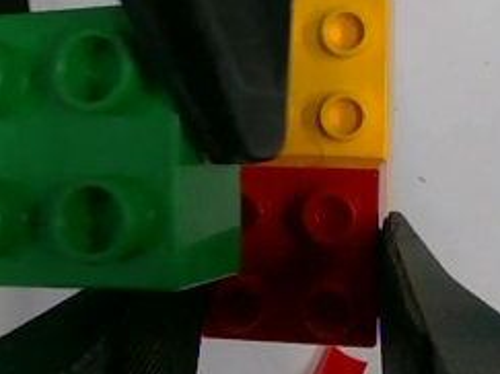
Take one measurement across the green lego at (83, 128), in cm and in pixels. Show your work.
Physical size ≈ 3.0 cm
Opposite edges: (82, 11), (86, 286)
Apparent size = √((86 - 82)² + (286 - 11)²) = 275 px
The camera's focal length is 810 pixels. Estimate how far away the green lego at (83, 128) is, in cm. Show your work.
Distance = focal length · physical size / apparent size = 810 · 3.0 / 275 = 8.8 cm
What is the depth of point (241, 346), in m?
0.306
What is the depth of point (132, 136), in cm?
8.6
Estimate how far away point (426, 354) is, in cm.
8.4
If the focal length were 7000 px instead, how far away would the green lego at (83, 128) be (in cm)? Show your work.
Distance = focal length · physical size / apparent size = 7000 · 3.0 / 275 = 76.4 cm
